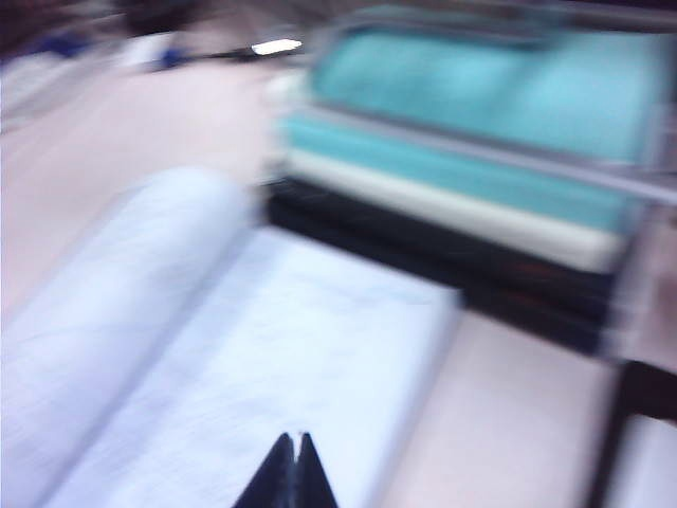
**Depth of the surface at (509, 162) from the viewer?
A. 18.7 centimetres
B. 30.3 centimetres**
B.

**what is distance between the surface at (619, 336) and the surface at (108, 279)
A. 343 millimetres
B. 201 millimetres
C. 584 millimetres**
A.

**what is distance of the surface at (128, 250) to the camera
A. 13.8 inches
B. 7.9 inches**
A.

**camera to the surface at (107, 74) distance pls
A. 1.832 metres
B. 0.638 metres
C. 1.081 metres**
B.

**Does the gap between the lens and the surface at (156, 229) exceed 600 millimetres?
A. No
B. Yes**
A.

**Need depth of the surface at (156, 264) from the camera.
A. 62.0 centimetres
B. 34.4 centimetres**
B.

